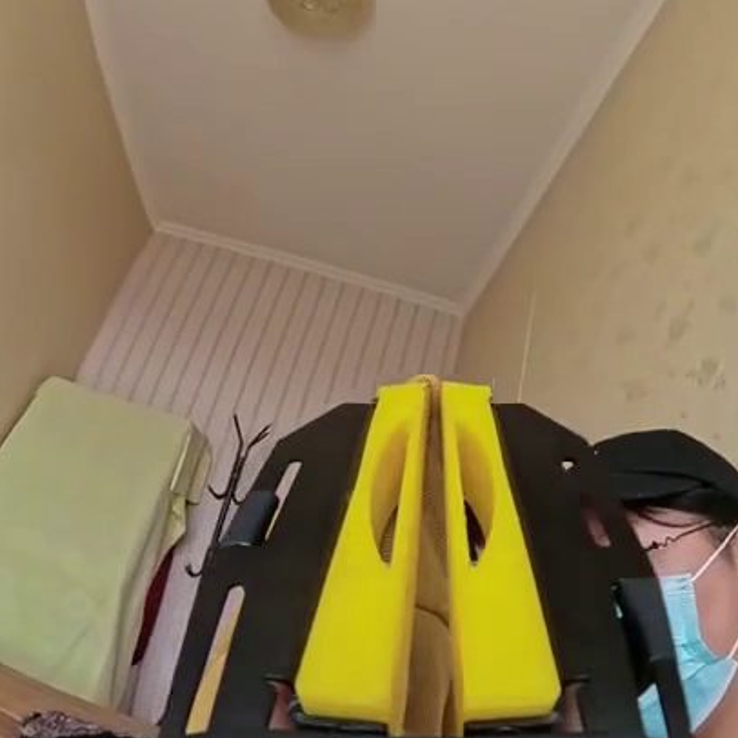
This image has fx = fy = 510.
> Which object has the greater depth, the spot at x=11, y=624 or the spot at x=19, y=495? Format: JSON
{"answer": "spot at x=19, y=495"}
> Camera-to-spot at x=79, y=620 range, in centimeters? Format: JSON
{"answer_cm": 191}
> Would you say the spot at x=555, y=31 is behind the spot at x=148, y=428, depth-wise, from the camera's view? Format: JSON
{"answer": false}
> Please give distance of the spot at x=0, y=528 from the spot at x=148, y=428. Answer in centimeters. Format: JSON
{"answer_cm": 89}
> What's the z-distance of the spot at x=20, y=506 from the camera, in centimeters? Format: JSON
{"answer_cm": 211}
